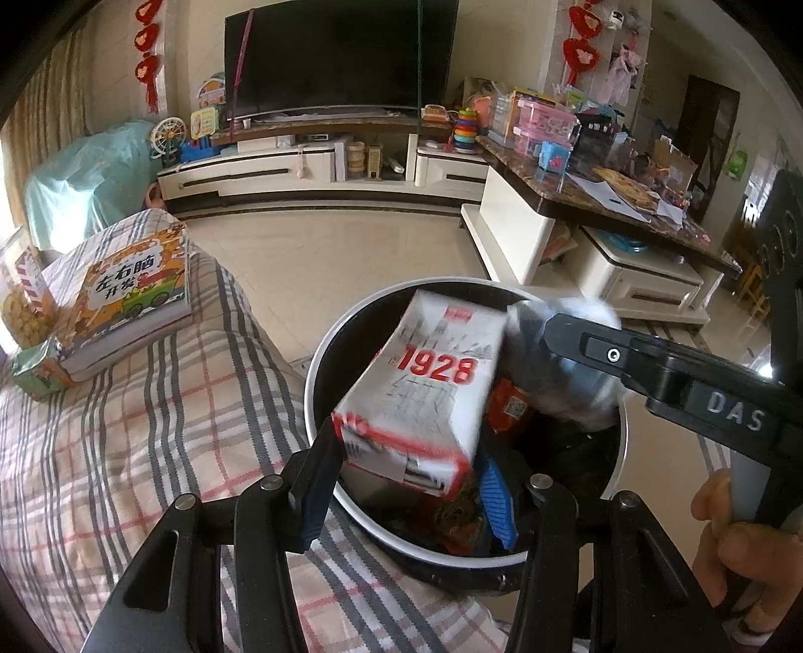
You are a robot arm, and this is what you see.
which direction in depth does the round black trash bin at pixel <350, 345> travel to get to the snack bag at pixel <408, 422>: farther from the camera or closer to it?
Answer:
closer
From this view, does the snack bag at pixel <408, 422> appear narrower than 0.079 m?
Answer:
yes
